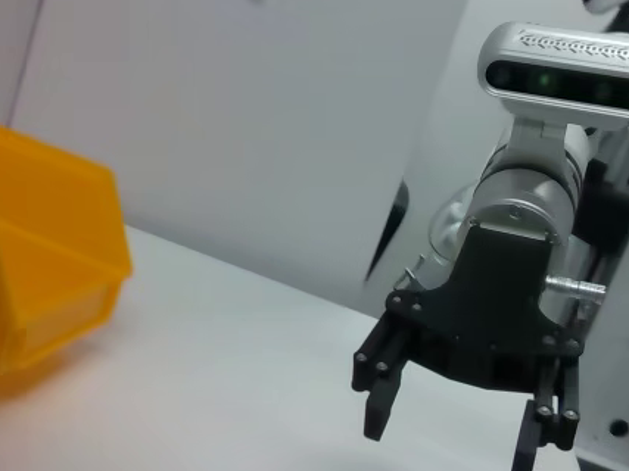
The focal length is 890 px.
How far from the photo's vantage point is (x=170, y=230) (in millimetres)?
919

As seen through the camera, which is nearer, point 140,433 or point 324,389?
point 140,433

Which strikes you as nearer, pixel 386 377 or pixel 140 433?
pixel 386 377

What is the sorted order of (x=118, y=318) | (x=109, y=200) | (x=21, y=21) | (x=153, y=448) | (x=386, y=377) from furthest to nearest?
1. (x=21, y=21)
2. (x=118, y=318)
3. (x=109, y=200)
4. (x=153, y=448)
5. (x=386, y=377)

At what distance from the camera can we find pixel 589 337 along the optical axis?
204.5 centimetres

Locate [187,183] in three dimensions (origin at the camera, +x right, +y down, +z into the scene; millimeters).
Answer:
(-129, -53, 908)

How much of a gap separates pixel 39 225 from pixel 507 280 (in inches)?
12.53

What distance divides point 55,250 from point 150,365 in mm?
100

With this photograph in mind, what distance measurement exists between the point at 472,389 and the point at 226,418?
0.908ft

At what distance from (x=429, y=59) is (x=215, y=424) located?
45.7cm

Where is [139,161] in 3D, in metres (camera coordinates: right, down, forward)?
(-0.178, -0.076, 0.907)

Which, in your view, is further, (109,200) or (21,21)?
(21,21)

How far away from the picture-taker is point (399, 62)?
0.871m

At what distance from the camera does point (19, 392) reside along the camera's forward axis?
0.521 m

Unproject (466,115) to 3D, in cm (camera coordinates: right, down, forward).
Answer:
(41.5, -33.0, 245.9)

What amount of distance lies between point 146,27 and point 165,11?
0.025 metres

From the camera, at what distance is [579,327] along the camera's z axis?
2.071 metres

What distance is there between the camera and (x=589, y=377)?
2.060 m

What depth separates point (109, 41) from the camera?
0.882 m

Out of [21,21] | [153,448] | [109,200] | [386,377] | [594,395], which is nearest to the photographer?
[386,377]

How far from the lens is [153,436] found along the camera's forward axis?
0.523 meters

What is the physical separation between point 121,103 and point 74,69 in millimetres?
57

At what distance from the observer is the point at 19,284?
0.588m
